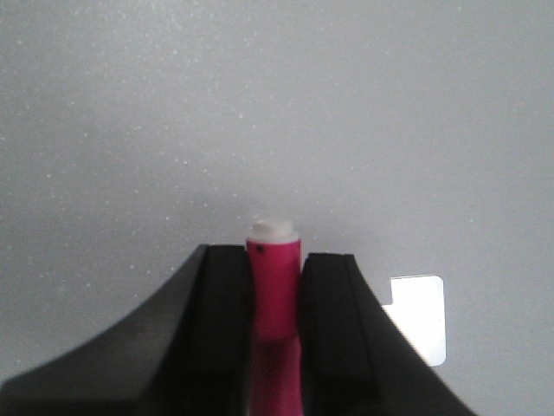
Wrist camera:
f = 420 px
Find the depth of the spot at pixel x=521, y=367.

Around 0.14 meters.

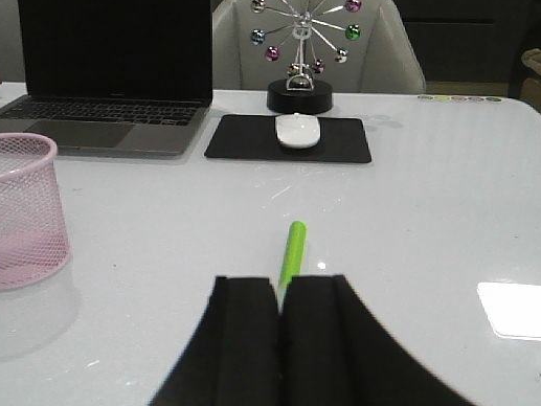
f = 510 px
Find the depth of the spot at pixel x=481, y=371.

Around 0.34 meters.

